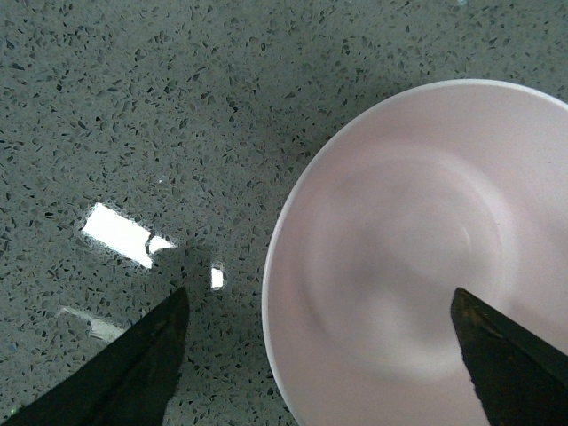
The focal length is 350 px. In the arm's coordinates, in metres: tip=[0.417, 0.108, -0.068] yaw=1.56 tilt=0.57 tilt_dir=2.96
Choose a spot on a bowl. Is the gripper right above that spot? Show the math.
Bowl: pixel (417, 248)
Where the gripper would land: (297, 282)
Offset right in the image: about 0.047 m
Offset up in the image: about 0.013 m
Image right, in the arm's axes = (cos(yaw), sin(yaw)) = (cos(1.56), sin(1.56)) = (0.011, 1.000)
Image up, in the arm's axes = (-sin(yaw), cos(yaw)) = (-1.000, 0.011)
Move = offset right * image right + offset up * image up = 0.047 * (0.011, 1.000) + 0.013 * (-1.000, 0.011) = (-0.012, 0.047) m
Target = tip + move = (0.417, 0.108) + (-0.012, 0.047) = (0.405, 0.155) m
Distance to move = sqrt((-0.012)^2 + 0.047^2) = 0.049 m
Lined up (within 0.02 m)? 0.049 >= 0.02, so no
